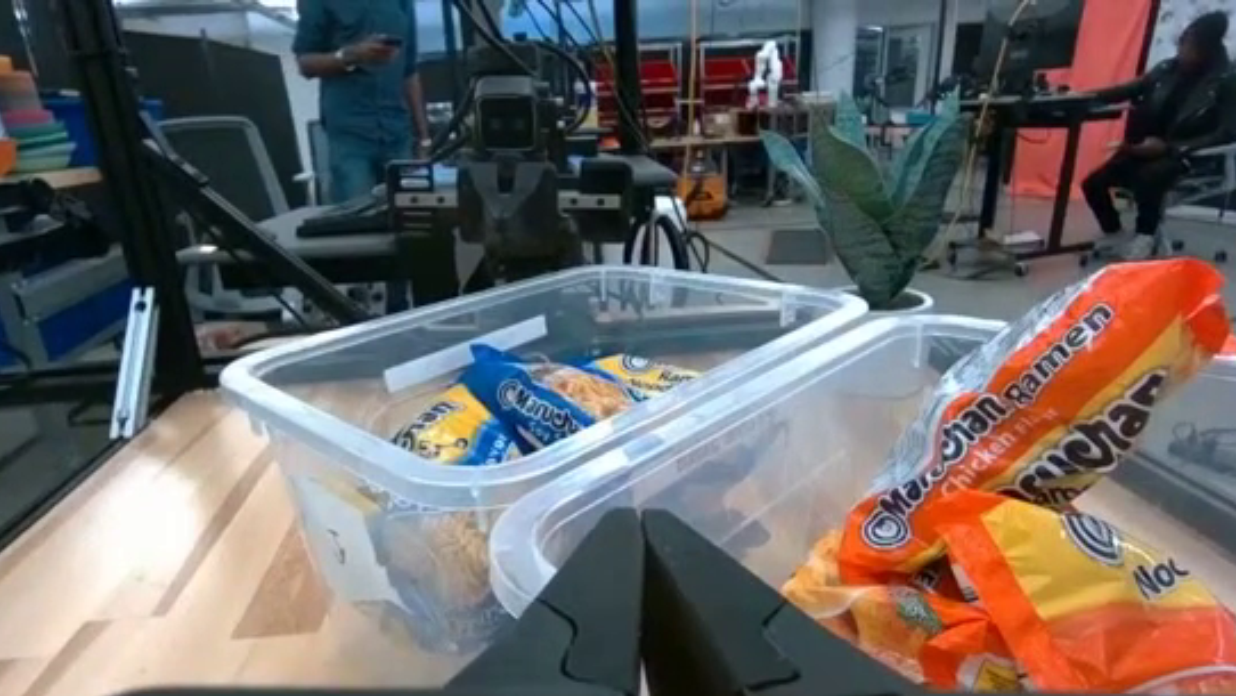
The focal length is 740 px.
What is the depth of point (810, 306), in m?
0.37
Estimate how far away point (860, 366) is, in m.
0.30
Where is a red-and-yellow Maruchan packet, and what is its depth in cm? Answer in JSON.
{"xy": [1031, 421], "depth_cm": 21.3}
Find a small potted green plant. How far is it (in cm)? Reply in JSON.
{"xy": [881, 206], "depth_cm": 56.6}
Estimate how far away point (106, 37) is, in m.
0.63
